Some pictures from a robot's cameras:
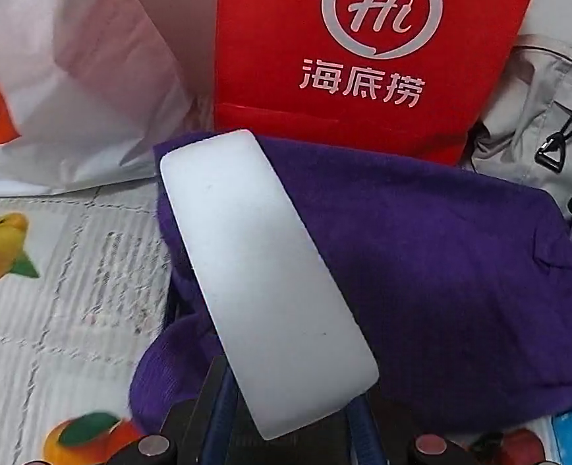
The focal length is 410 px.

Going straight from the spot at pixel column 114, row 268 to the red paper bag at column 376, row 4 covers 26 cm.
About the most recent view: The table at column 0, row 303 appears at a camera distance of 23 cm.
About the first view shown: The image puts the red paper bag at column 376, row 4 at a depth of 24 cm.
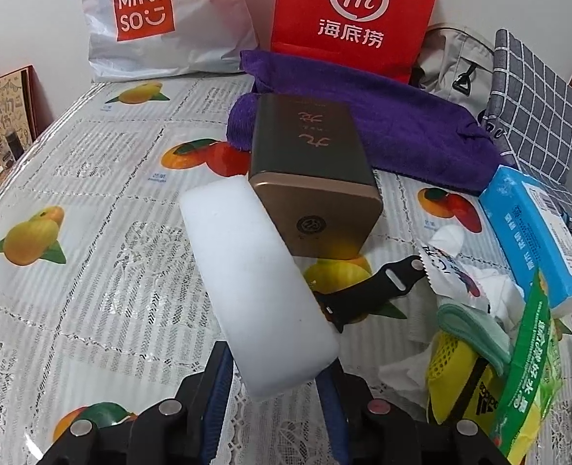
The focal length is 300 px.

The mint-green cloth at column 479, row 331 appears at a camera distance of 13 cm.
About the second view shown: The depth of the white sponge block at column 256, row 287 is 9 cm.
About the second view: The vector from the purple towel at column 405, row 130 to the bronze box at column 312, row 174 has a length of 26 cm.
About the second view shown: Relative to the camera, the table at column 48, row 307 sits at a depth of 15 cm.
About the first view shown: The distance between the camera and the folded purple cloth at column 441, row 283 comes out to 29 cm.
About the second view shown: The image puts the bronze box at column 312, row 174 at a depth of 17 cm.
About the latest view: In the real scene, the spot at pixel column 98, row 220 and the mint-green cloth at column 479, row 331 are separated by 27 cm, point to point.
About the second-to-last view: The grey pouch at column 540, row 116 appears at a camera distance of 33 cm.
